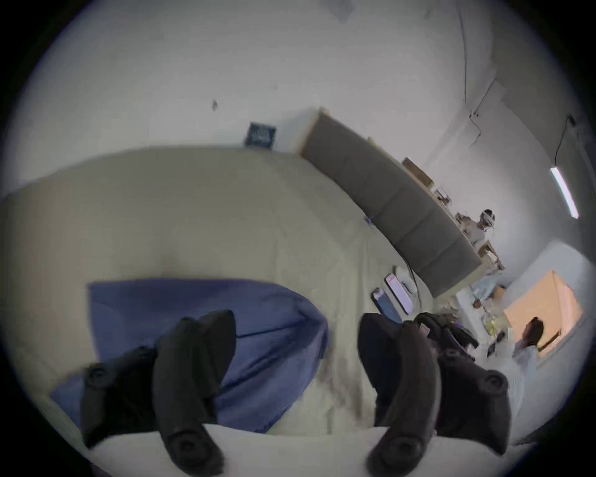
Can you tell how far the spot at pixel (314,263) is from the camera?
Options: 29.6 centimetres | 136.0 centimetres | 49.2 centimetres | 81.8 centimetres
49.2 centimetres

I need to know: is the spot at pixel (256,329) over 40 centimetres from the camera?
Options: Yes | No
No

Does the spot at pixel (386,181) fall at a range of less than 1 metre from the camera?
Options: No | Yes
Yes

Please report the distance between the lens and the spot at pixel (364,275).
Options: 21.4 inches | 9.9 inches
21.4 inches

